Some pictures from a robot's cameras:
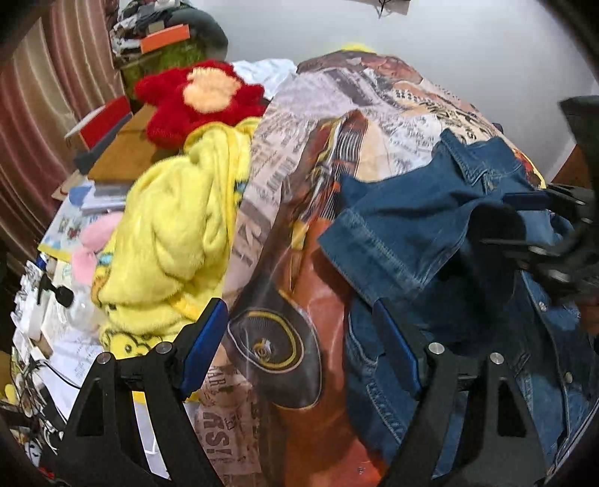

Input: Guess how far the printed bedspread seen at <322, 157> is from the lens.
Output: roughly 29.9 centimeters
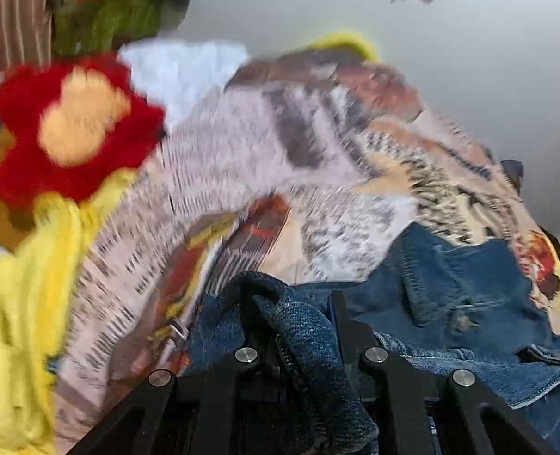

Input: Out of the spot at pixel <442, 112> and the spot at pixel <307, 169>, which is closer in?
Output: the spot at pixel <307, 169>
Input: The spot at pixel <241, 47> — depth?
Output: roughly 72.2 centimeters
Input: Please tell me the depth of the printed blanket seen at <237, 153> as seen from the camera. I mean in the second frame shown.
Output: roughly 38.1 centimeters
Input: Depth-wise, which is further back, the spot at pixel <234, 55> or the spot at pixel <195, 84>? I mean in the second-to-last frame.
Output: the spot at pixel <234, 55>
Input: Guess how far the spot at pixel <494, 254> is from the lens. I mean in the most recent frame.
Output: roughly 26.8 centimeters
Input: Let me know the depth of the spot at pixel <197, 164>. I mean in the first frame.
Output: roughly 22.4 centimeters
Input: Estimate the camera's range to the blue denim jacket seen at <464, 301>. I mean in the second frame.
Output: roughly 24.1 centimeters
